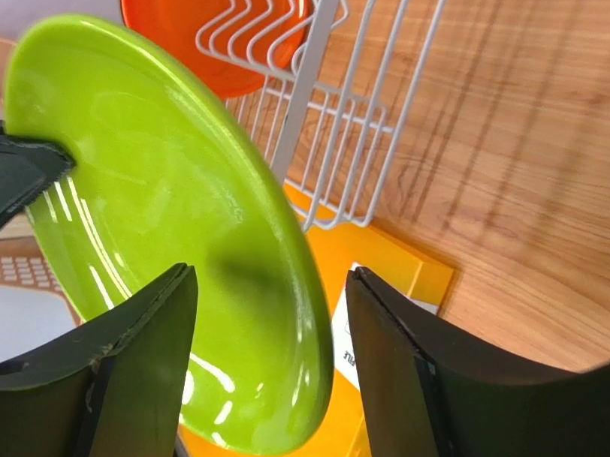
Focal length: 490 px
From the camera's viewpoint, the farther of the point at 232,0 and the point at 124,393 is the point at 232,0.
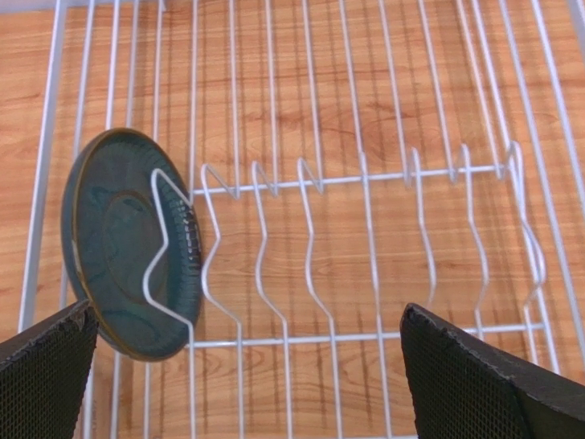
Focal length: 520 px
From the camera's viewpoint, the farther of the point at 469,154 and the point at 116,375 is the point at 469,154.
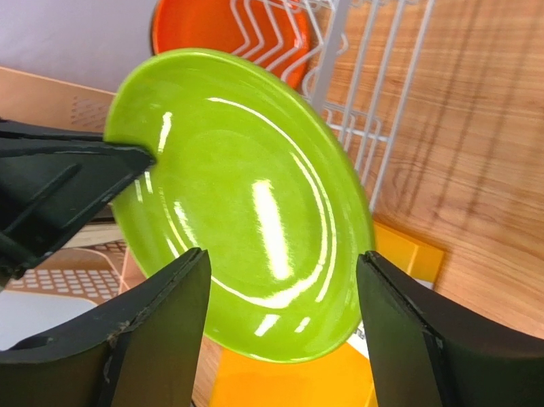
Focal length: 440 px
From the camera's viewpoint, the farther of the point at 52,238 and the point at 410,227 is the point at 410,227.
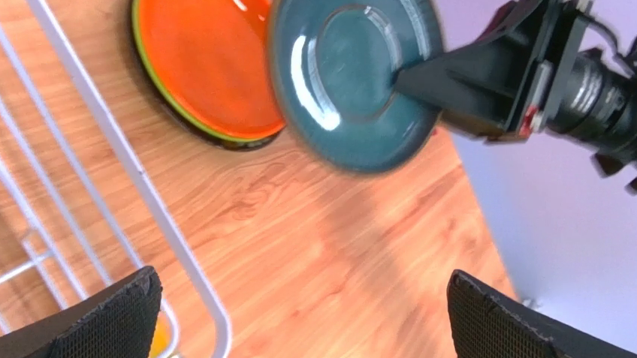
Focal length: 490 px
From the camera's viewpoint, the farther of the point at 599,323 and the point at 400,85 is the point at 599,323.
